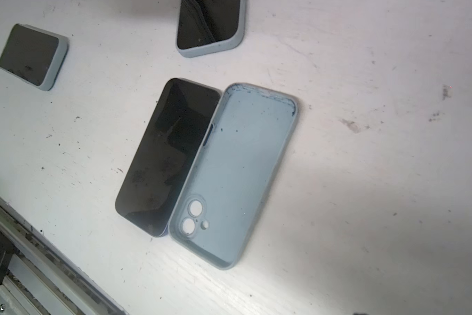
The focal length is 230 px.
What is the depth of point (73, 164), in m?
0.297
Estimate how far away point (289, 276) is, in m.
0.187
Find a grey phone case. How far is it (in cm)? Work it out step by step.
Position in the image: (229, 178)
Endpoints: (198, 255), (267, 89)
Apparent size = √((267 − 198)² + (255 − 89)²) = 180 px
True size ≈ 15.6 cm
Depth = focal length × true size ÷ apparent size = 230 × 15.6 ÷ 180 = 19.9 cm
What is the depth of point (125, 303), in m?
0.240
